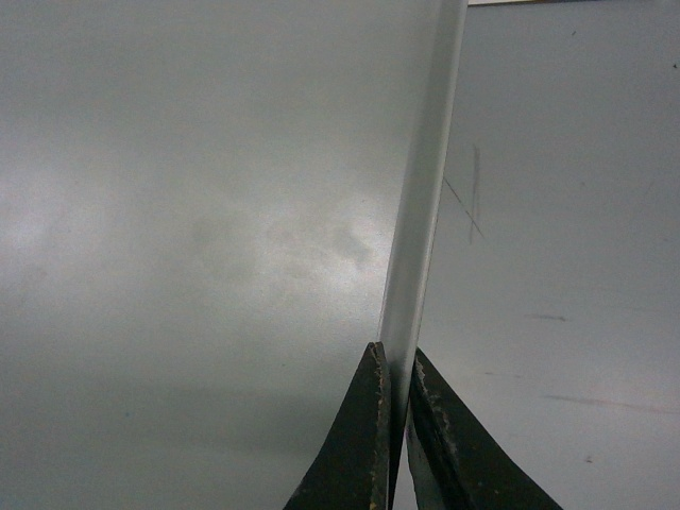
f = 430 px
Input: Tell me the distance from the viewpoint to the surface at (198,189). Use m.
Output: 0.130 m.
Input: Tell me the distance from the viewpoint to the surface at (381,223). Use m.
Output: 0.123 m.
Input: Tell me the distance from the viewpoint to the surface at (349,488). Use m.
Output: 0.061 m.
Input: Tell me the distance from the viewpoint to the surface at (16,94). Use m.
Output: 0.149 m.
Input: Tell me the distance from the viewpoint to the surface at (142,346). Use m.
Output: 0.119 m.
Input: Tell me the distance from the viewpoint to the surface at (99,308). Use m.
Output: 0.124 m.
